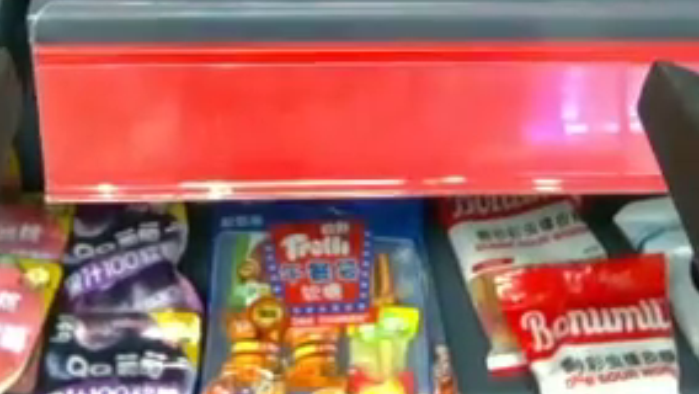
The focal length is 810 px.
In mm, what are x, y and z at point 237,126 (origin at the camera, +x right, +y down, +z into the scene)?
(-36, -23, 254)

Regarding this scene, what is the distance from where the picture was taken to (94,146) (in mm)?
252

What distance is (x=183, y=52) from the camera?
0.24m

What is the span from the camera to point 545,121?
26.2 cm

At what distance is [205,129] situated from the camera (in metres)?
0.25

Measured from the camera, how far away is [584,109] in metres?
0.26

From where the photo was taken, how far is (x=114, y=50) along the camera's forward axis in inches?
9.19

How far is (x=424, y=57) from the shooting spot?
0.24 m

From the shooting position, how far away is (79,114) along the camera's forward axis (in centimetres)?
24.4

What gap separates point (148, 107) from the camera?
9.68 inches

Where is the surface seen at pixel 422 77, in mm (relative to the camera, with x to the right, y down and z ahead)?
(22, -37, 249)

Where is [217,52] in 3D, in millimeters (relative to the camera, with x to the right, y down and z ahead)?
(-40, -44, 238)
